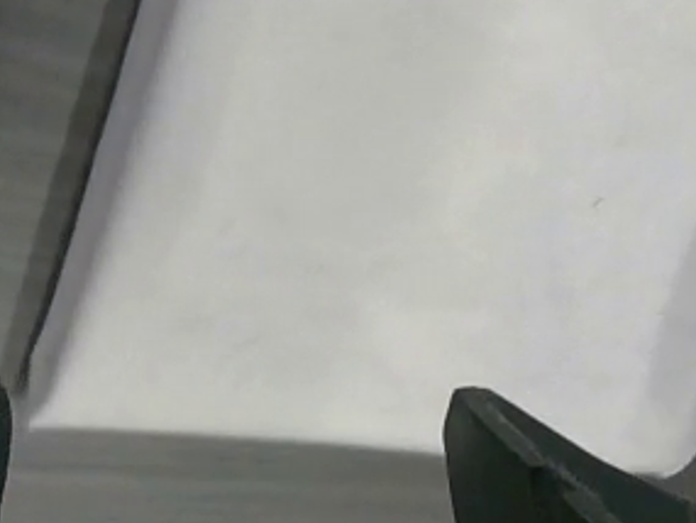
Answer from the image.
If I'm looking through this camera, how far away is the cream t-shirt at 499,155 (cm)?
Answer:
It's 28.8 centimeters away.
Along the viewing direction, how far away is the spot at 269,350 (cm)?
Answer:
26.6 centimeters.
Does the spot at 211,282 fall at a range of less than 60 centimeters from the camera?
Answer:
yep
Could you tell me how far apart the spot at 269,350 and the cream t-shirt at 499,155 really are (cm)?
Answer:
My estimate is 8.9 centimeters.
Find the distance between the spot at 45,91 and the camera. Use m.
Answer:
I'd say 0.207 meters.
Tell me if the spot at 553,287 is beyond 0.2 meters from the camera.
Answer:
yep
